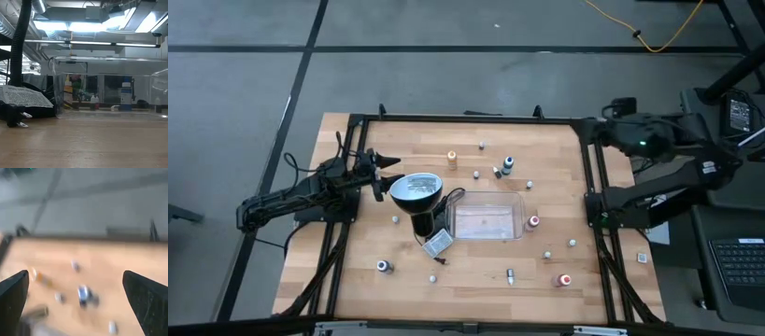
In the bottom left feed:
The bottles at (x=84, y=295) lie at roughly 0.49 m from the camera.
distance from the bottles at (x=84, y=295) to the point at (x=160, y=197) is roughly 1.45 m
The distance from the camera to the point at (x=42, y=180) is 2.66 m.
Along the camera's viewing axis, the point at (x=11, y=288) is 0.07 m out.
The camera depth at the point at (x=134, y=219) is 1.55 m.
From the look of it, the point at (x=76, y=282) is 0.53 m from the camera.
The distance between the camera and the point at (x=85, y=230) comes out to 1.74 m.
